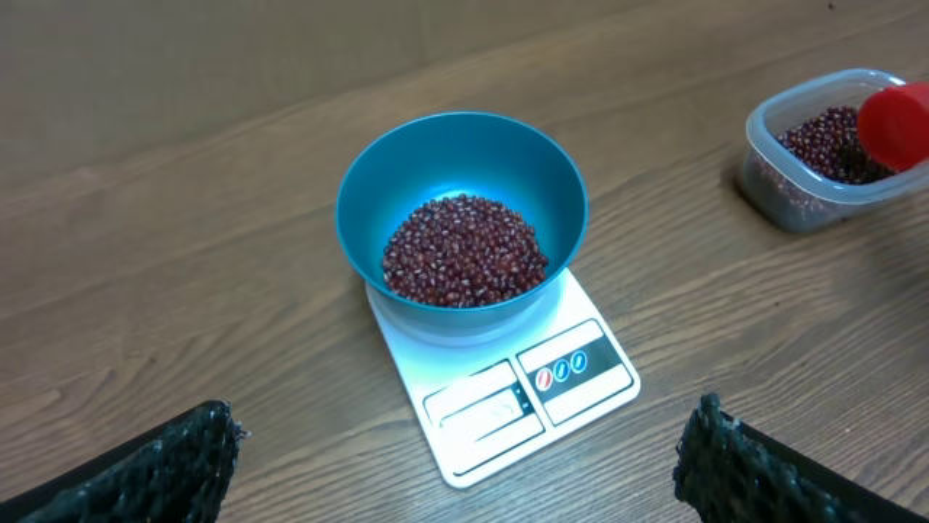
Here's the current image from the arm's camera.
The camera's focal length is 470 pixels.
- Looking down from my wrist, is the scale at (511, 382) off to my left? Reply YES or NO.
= NO.
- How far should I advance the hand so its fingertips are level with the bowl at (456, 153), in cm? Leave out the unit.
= 30.6
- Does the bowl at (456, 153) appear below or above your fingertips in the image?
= Above.
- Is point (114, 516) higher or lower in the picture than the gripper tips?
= Lower.
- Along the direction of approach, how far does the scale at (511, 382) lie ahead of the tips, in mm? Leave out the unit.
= 188
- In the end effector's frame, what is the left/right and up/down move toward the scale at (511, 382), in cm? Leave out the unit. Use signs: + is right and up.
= [3.2, -14.8]
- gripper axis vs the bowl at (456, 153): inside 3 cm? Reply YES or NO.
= YES.
